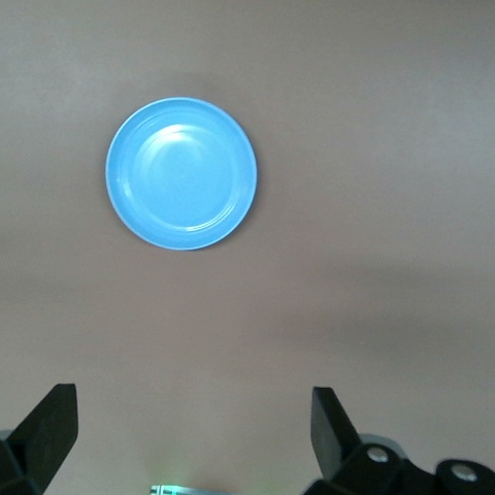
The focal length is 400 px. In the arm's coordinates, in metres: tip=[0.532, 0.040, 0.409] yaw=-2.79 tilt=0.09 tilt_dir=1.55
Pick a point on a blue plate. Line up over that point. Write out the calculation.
Blue plate: pixel (182, 162)
Where the gripper would land: (223, 234)
Offset right in the image: about -0.056 m
Offset up in the image: about 0.098 m
Image right, in the arm's axes = (cos(yaw), sin(yaw)) = (cos(-2.79), sin(-2.79)) = (-0.939, -0.344)
Image up, in the arm's axes = (-sin(yaw), cos(yaw)) = (0.344, -0.939)
Move = offset right * image right + offset up * image up = -0.056 * (-0.939, -0.344) + 0.098 * (0.344, -0.939) = (0.086, -0.073) m
New position = tip + move = (0.532, 0.040) + (0.086, -0.073) = (0.618, -0.033) m
Length of the move = sqrt(0.086^2 + (-0.073)^2) = 0.113 m
Lined up to begin with (within 0.02 m)? 0.113 >= 0.02, so no
